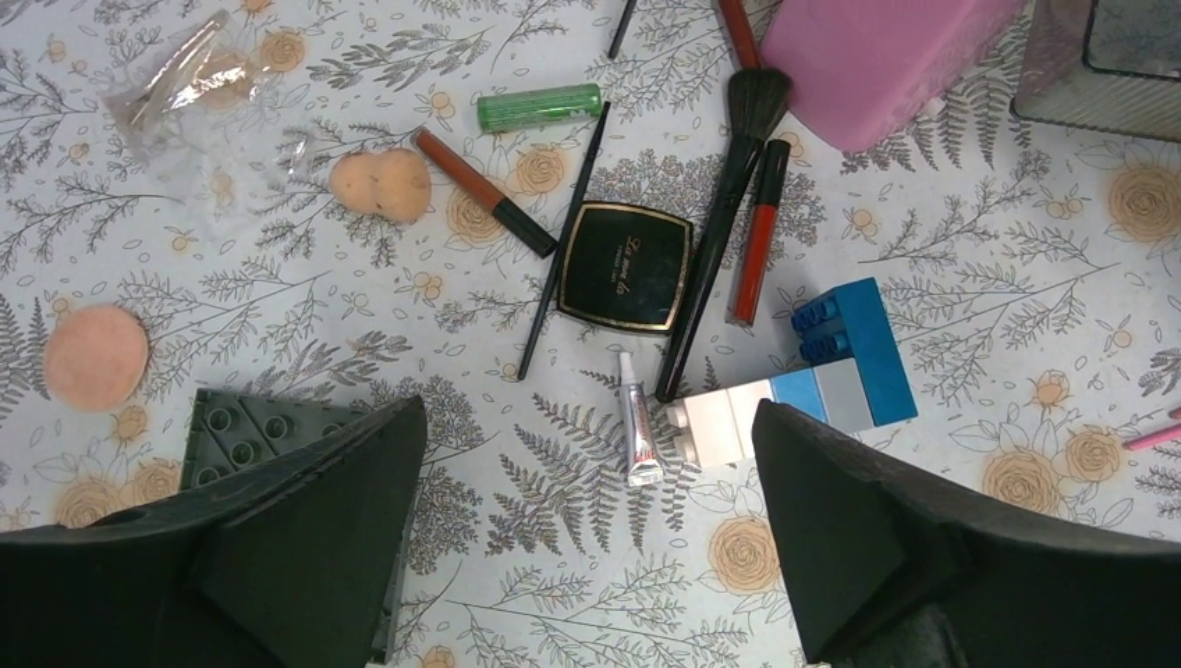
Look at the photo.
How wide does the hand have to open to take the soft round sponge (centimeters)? 6.2 cm
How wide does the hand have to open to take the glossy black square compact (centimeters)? 6.4 cm
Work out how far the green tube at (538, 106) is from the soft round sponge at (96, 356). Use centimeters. 28.7 cm
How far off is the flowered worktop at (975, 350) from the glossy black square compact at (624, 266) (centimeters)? 19.4 cm
